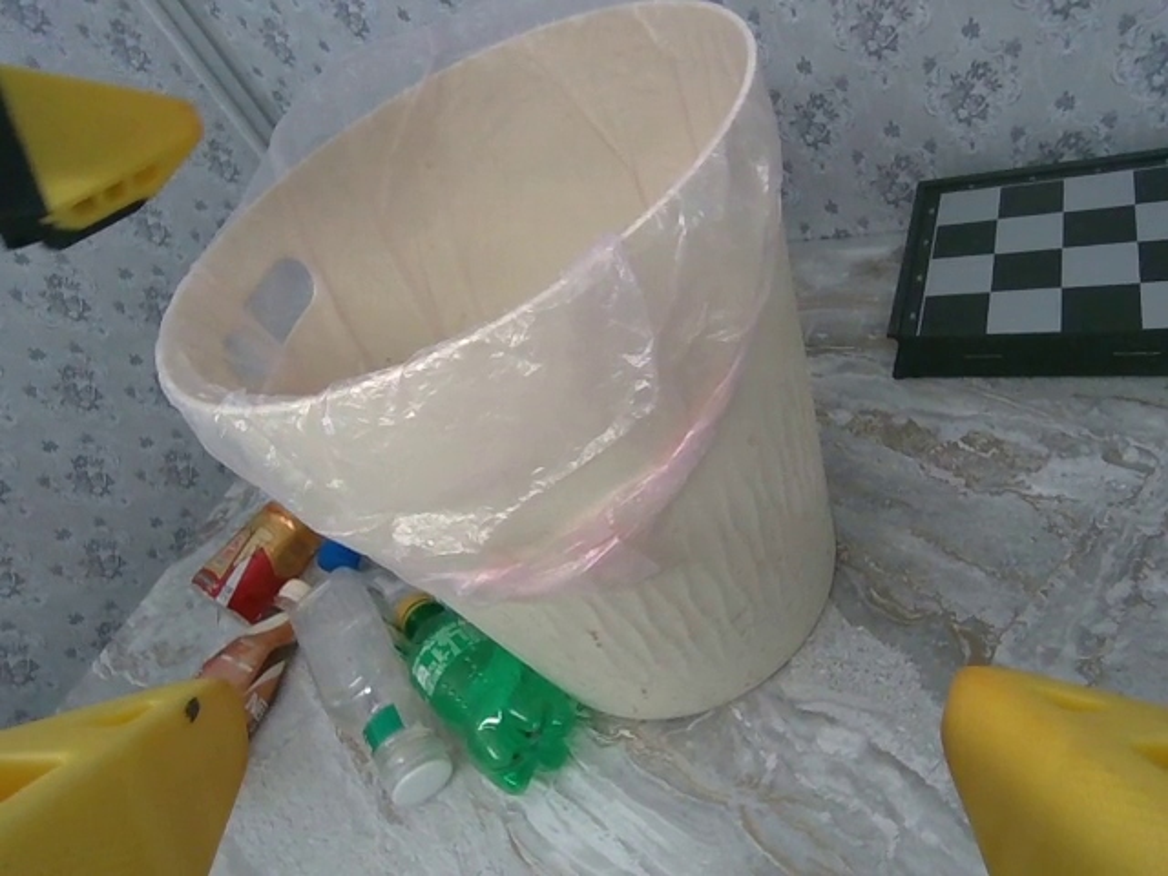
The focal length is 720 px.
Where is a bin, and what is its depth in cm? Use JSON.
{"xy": [468, 260], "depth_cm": 43.9}
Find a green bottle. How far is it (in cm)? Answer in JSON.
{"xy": [513, 719], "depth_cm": 39.0}
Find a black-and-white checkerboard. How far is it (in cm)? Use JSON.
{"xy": [1048, 256], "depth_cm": 46.9}
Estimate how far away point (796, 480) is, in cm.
32.6
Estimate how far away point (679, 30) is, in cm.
31.0
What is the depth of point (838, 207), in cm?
63.6
